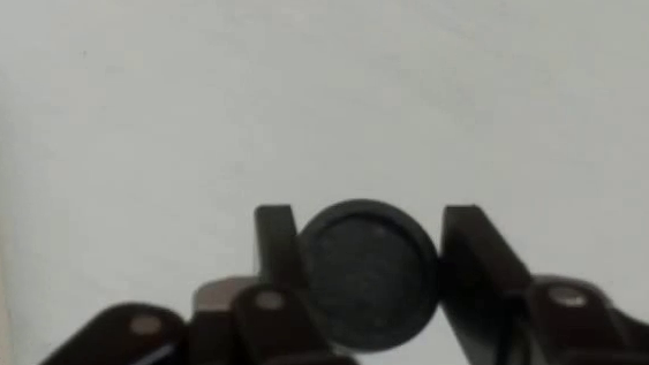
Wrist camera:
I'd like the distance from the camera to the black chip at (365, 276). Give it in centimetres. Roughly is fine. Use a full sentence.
The range from the camera to the black chip at (365, 276) is 17 centimetres.
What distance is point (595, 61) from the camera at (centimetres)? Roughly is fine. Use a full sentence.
From the lens, point (595, 61) is about 29 centimetres away.
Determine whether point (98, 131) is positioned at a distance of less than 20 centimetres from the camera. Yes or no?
no
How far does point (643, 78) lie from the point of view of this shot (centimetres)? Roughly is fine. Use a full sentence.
The range from the camera to point (643, 78) is 30 centimetres.
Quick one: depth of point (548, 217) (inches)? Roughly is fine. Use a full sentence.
From the viewpoint of this photo, point (548, 217) is 12 inches away.
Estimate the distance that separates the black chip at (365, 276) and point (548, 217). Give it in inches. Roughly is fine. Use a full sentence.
The 3D distance between the black chip at (365, 276) and point (548, 217) comes to 6 inches.
